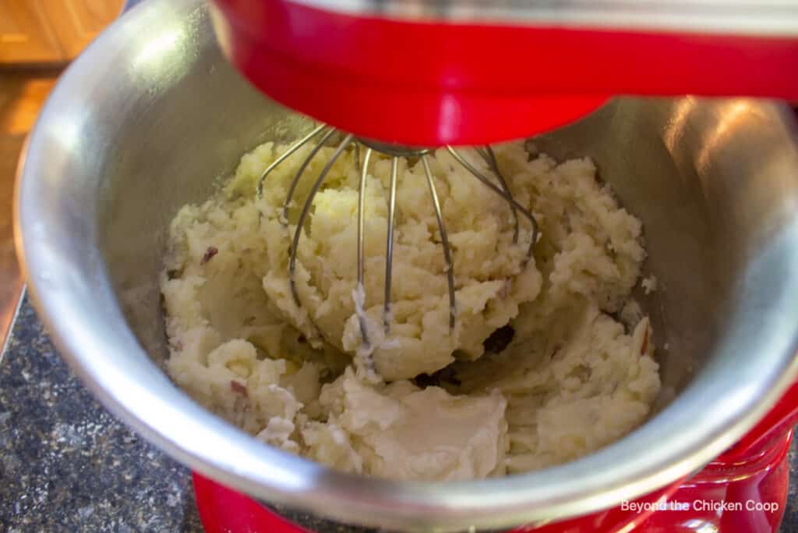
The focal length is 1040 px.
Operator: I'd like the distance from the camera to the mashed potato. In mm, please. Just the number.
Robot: 392
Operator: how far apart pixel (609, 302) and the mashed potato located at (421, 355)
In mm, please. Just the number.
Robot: 75
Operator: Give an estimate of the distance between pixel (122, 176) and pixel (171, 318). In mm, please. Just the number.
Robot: 54
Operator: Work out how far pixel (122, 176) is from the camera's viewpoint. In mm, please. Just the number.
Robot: 347
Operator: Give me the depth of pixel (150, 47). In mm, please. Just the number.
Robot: 352
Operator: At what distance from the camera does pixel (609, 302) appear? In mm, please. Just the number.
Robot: 396
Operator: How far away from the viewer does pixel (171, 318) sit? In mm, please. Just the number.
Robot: 368
